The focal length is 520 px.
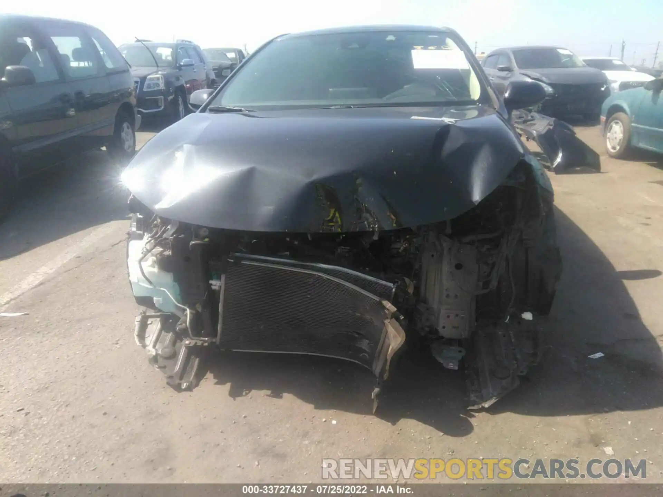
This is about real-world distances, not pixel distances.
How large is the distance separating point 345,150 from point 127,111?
6.39m

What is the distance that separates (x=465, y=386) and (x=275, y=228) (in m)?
1.36

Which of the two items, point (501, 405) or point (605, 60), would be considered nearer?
point (501, 405)

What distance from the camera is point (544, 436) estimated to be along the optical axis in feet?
7.85

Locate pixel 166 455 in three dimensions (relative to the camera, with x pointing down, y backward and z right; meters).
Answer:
(0.94, -2.34, -0.75)

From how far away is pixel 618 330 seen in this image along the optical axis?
127 inches

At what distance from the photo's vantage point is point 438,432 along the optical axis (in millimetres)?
2436

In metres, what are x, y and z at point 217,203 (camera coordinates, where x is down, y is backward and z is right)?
(-0.19, -2.26, -0.50)

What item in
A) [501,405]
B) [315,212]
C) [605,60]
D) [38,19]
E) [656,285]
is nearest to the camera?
[315,212]

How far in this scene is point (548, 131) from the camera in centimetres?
736

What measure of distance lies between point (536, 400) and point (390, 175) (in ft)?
4.58

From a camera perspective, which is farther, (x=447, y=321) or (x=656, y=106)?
(x=656, y=106)

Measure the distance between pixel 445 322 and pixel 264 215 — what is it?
104 cm

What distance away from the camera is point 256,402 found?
267cm

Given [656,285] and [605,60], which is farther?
[605,60]

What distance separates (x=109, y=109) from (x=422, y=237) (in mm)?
5994

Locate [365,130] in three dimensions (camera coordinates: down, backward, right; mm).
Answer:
(-562, -2477, 163)

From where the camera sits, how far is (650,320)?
11.0ft

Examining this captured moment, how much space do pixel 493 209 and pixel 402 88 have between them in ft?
3.68

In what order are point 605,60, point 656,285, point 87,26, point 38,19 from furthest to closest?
point 605,60 → point 87,26 → point 38,19 → point 656,285

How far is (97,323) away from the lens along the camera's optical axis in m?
3.42

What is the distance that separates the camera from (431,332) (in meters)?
2.64

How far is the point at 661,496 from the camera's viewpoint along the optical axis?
2057mm
